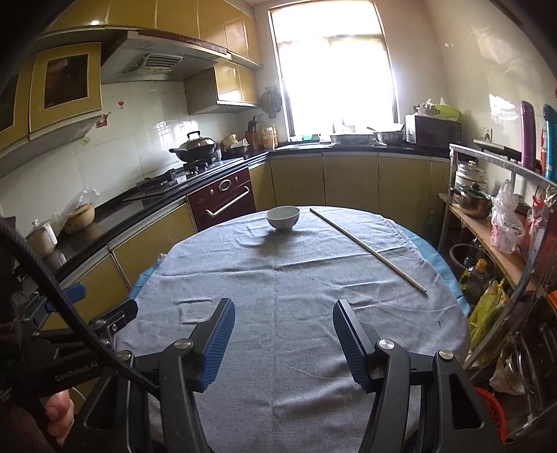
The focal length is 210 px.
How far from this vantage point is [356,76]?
1520mm

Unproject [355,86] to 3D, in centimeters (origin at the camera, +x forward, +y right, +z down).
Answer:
(158.8, 72.8, -156.1)

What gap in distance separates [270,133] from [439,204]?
5.414 ft

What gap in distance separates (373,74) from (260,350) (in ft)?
7.721

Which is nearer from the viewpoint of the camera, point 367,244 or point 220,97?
point 367,244

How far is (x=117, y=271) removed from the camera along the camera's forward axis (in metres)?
0.565

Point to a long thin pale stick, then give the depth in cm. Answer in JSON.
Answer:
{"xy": [366, 246], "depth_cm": 55.9}

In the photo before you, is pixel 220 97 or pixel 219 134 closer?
pixel 220 97

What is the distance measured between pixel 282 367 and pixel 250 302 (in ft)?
0.560

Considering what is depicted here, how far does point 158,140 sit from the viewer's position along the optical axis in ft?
3.955

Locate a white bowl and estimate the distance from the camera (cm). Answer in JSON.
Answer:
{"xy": [283, 217], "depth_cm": 73.0}

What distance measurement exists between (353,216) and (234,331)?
0.574 meters

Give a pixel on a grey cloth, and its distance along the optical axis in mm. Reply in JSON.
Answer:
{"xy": [296, 279], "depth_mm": 490}

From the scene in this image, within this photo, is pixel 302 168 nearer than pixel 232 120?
Yes

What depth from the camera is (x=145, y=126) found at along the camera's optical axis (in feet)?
3.494

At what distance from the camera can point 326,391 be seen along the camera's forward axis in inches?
9.88

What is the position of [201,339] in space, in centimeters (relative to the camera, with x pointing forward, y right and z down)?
(8.4, -3.6, 4.1)

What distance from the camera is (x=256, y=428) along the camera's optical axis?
0.213 meters

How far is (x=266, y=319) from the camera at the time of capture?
397 millimetres

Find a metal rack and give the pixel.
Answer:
[533,255]

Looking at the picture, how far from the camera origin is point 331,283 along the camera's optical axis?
1.509ft
